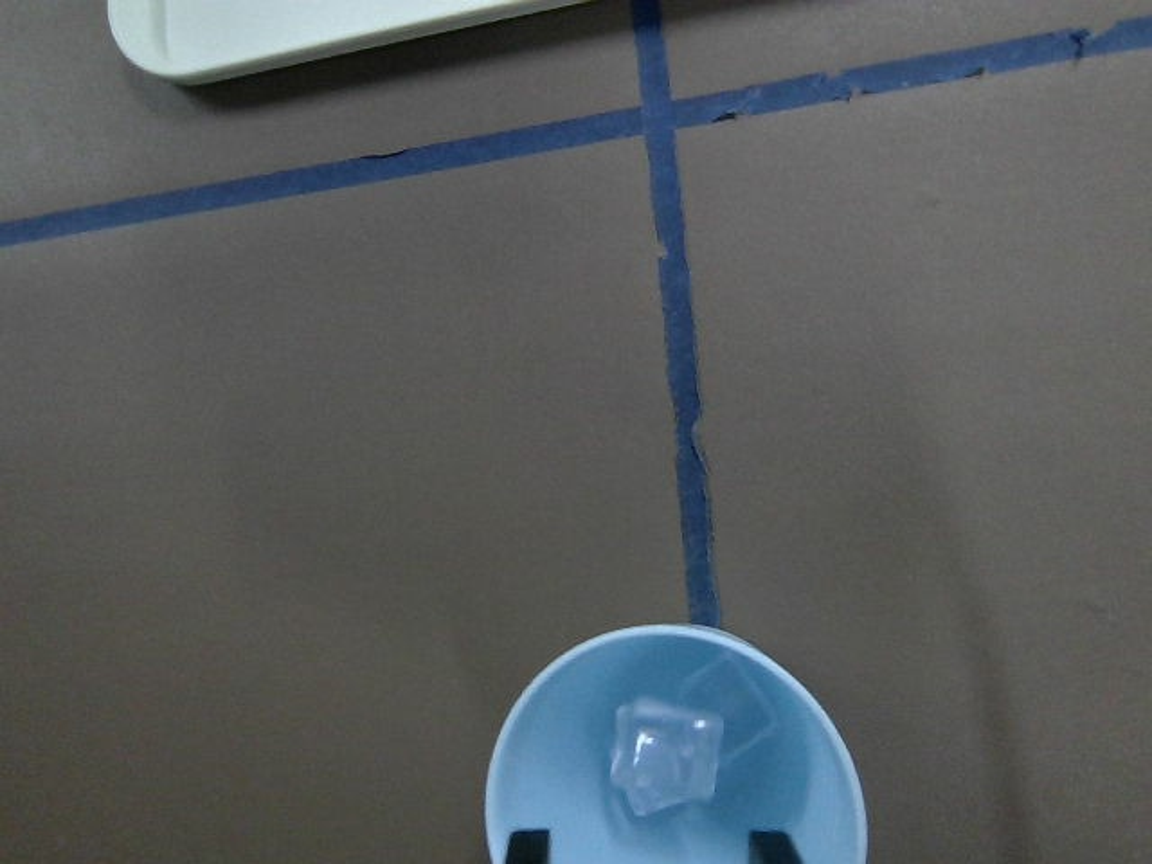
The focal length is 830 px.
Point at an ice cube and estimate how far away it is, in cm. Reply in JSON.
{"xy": [666, 755], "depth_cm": 23.3}
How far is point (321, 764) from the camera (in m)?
0.271
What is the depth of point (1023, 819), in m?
0.229
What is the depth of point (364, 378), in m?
0.281
